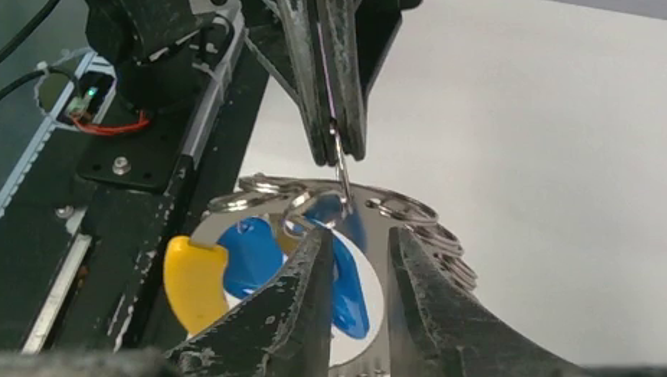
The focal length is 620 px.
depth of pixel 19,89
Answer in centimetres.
The range from the camera to pixel 19,89 is 54.1 centimetres.
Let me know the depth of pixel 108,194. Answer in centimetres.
The estimated depth of pixel 108,194 from the camera is 48.4 centimetres.
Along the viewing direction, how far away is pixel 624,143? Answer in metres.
In this image, the depth of pixel 624,143 is roughly 0.555 metres.
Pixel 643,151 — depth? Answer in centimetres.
The estimated depth of pixel 643,151 from the camera is 55.0 centimetres.
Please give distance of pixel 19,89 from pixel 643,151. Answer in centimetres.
In the real scene, pixel 19,89 and pixel 643,151 are separated by 55.4 centimetres, point to point.
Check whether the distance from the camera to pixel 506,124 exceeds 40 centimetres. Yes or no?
Yes.
